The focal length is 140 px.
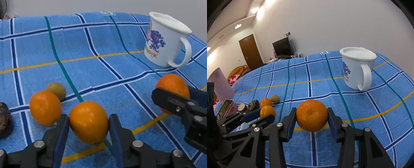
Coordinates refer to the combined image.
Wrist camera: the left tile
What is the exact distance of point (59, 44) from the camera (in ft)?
0.81

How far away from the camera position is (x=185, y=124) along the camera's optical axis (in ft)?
0.29

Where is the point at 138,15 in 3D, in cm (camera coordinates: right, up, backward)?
(11.0, 20.5, -36.6)

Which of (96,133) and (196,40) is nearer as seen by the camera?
(96,133)

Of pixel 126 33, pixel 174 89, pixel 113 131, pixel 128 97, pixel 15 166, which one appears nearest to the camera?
pixel 15 166

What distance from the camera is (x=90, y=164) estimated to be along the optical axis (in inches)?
4.66

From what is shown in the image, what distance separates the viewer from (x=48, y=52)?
234 mm

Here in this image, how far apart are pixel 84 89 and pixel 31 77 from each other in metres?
0.09

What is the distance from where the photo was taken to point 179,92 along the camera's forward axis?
131 millimetres

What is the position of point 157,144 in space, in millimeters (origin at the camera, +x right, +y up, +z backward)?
(66, -71, -144)

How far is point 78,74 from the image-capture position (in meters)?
0.21

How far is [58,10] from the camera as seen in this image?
3.699 feet

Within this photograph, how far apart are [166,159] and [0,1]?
6.129ft

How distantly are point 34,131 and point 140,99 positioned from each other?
14.6 cm

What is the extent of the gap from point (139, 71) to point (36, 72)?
0.17m

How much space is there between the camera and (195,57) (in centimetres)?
30.0

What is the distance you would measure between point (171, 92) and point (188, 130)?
5.3 cm

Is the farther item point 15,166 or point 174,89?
point 174,89

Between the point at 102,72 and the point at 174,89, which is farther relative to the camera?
the point at 102,72

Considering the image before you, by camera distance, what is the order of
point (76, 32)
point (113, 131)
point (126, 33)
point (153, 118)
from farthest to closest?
point (126, 33) → point (76, 32) → point (153, 118) → point (113, 131)

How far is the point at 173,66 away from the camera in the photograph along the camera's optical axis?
0.26m

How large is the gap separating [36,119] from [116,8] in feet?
3.79

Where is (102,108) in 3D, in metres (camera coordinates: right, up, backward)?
(-0.001, -0.022, -0.121)
